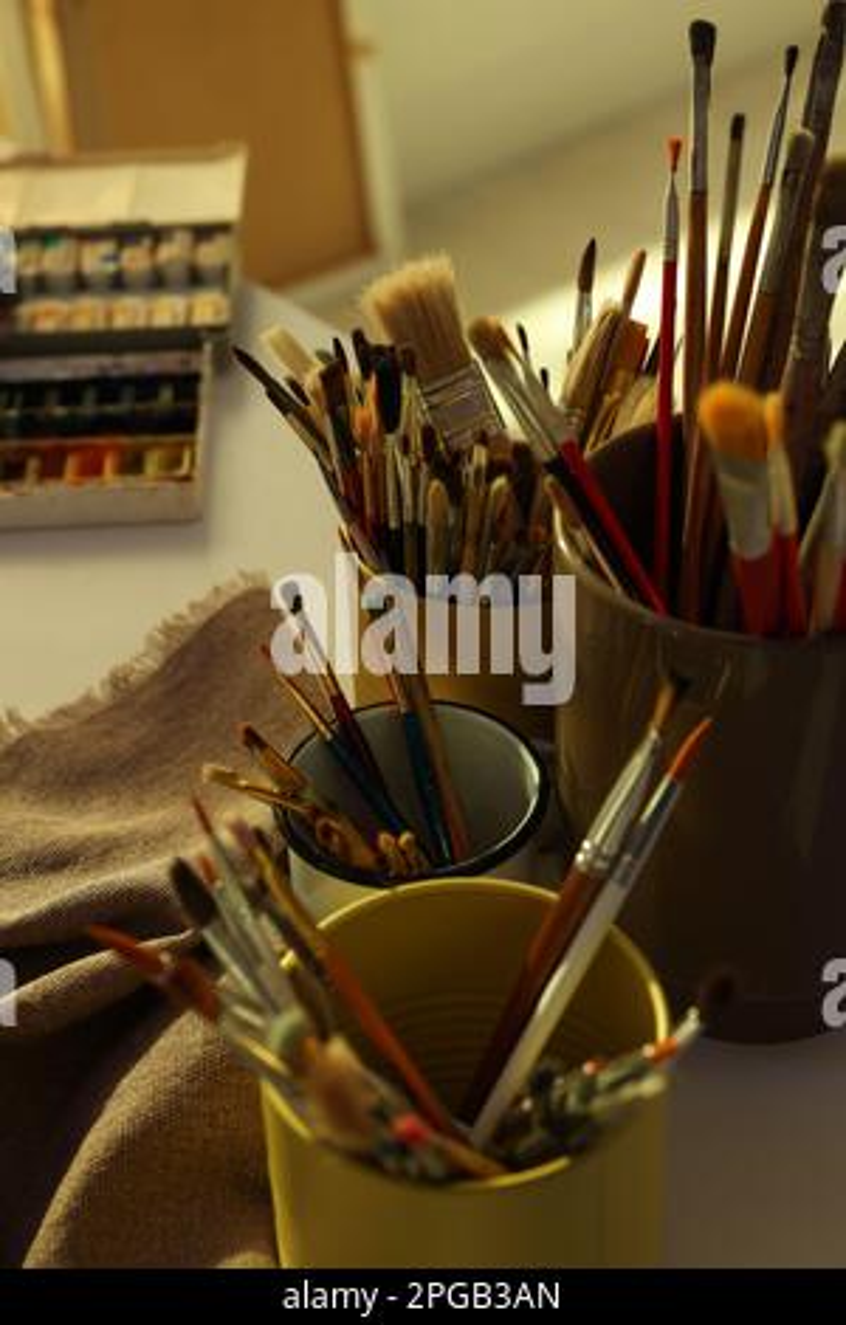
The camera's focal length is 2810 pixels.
[INFO] depth at the paintbrush handle at (666, 429): 0.790 meters
[INFO] distance camera to point (528, 1134): 0.695 meters
[INFO] depth to the brush holder cup at (446, 1038): 0.760 meters
